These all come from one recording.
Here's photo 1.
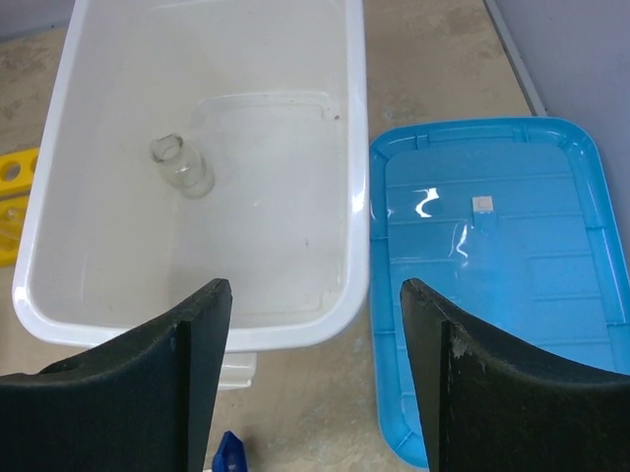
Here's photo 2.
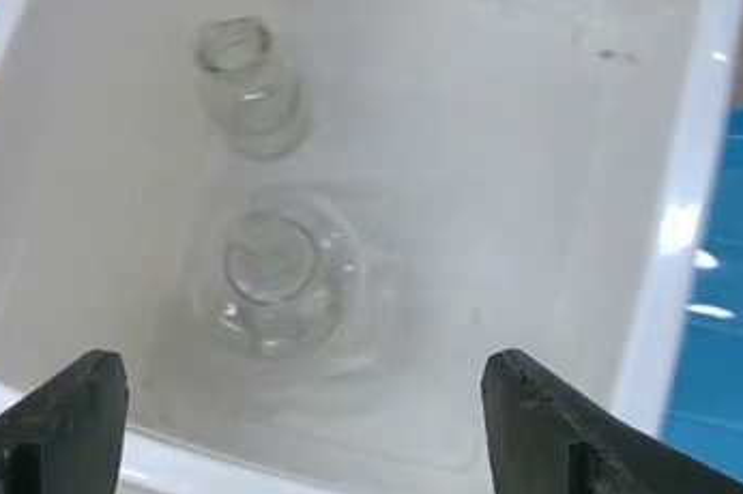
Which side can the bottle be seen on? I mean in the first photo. left
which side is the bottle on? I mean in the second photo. left
